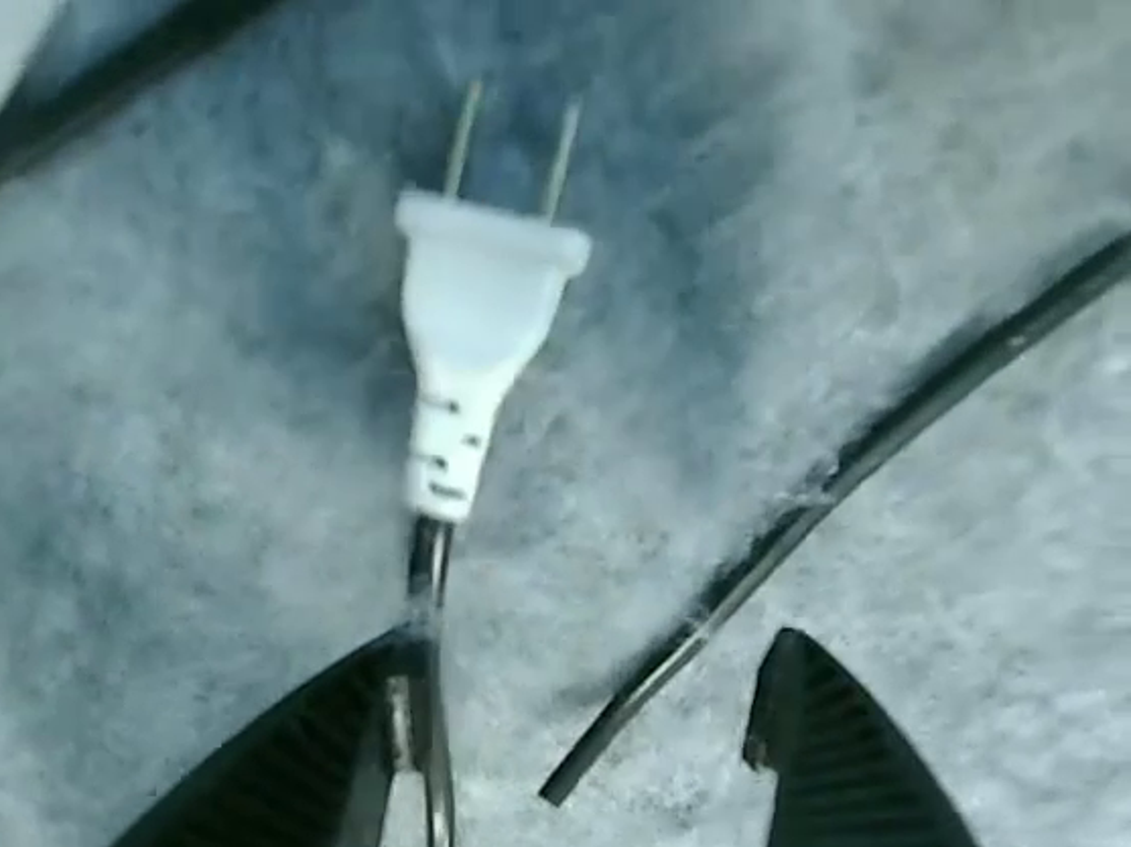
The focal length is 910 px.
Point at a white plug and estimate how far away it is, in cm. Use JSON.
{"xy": [488, 273], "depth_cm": 11.7}
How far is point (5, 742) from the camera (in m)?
0.162
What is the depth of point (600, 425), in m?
0.138
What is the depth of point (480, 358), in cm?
12.0
